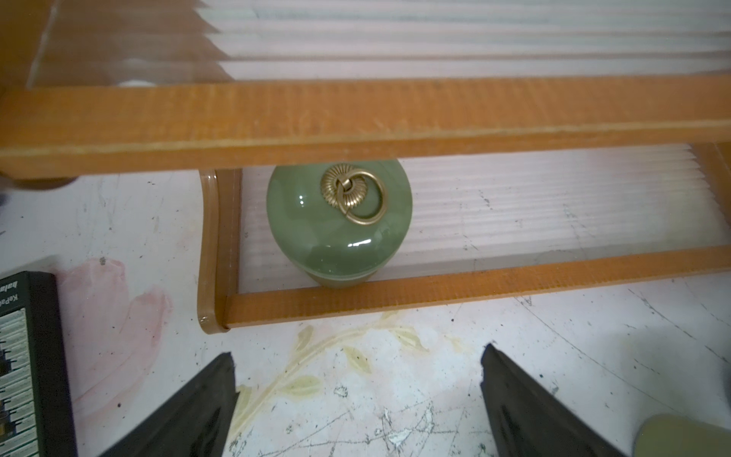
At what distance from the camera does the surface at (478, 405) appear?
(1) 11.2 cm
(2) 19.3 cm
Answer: (2) 19.3 cm
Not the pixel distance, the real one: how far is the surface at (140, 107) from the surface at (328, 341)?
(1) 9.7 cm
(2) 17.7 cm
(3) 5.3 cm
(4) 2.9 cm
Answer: (2) 17.7 cm
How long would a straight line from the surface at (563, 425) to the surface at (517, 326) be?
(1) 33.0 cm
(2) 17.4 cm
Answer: (2) 17.4 cm
